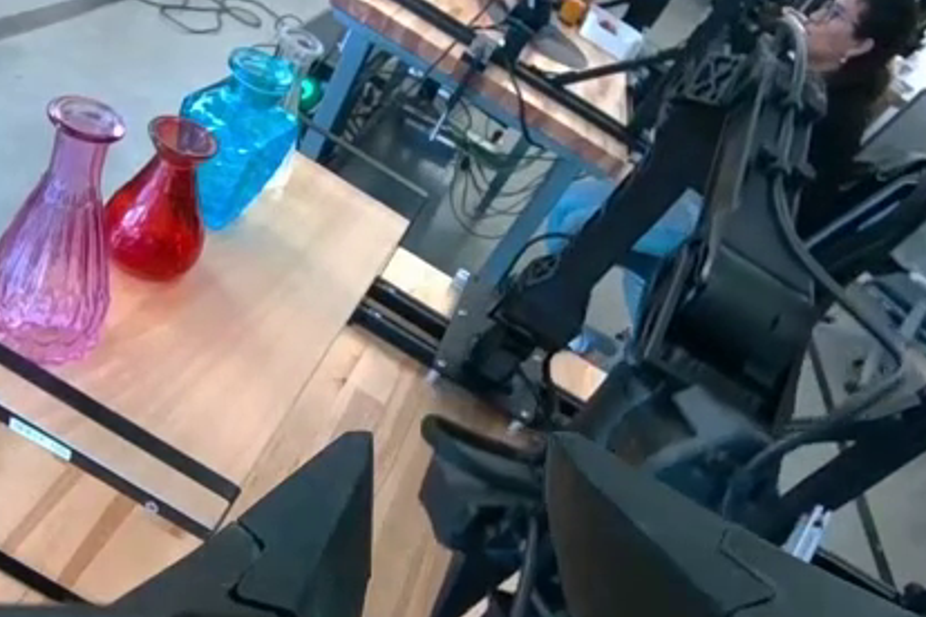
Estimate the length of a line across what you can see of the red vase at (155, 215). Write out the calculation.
Real size ≈ 10.6 cm
Edge pixels: (147, 278), (169, 116)
Size in pixels = sqrt((169 - 147)^2 + (278 - 116)^2) = 163 px
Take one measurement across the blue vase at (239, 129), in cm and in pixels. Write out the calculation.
Real size ≈ 11.7 cm
Edge pixels: (236, 50), (243, 211)
Size in pixels = sqrt((243 - 236)^2 + (211 - 50)^2) = 161 px
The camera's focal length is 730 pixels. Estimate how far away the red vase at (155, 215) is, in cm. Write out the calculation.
Depth = focal length * real size / size in pixels = 730 * 10.6 / 163 = 47.5 cm
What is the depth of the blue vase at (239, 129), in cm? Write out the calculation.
Depth = focal length * real size / size in pixels = 730 * 11.7 / 161 = 53.0 cm
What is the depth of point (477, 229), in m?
2.814
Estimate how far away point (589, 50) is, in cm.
191.9
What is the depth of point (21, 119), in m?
2.155
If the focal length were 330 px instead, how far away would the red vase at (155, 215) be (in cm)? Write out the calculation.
Depth = focal length * real size / size in pixels = 330 * 10.6 / 163 = 21.5 cm
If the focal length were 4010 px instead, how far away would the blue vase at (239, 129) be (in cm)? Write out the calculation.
Depth = focal length * real size / size in pixels = 4010 * 11.7 / 161 = 291.4 cm
